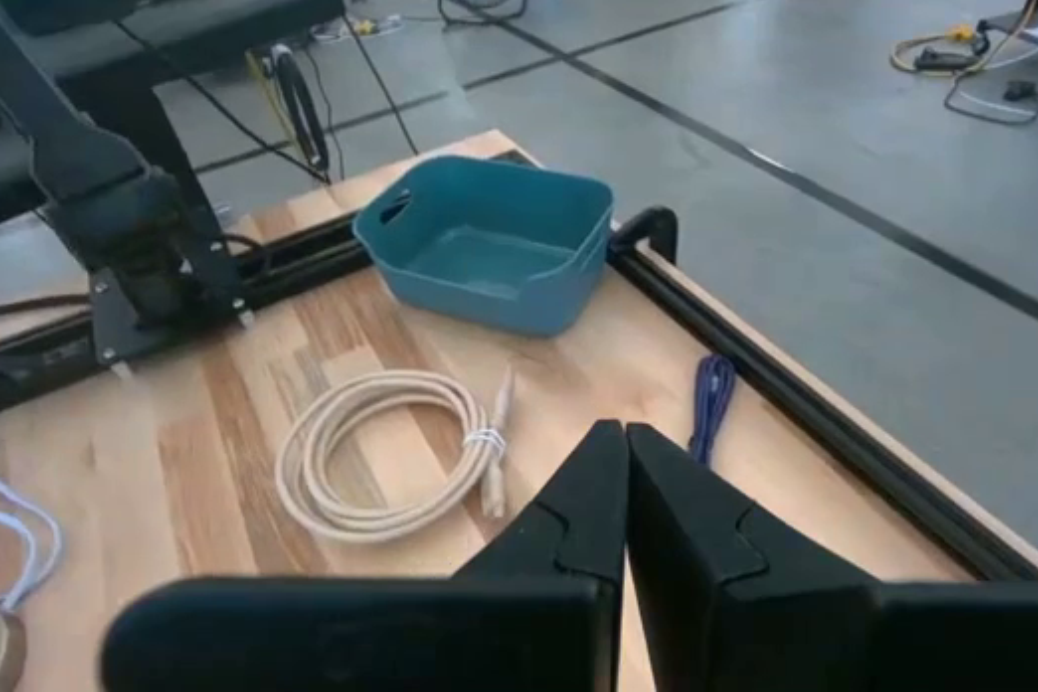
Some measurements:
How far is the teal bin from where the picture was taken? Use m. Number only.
0.627

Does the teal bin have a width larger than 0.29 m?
nope

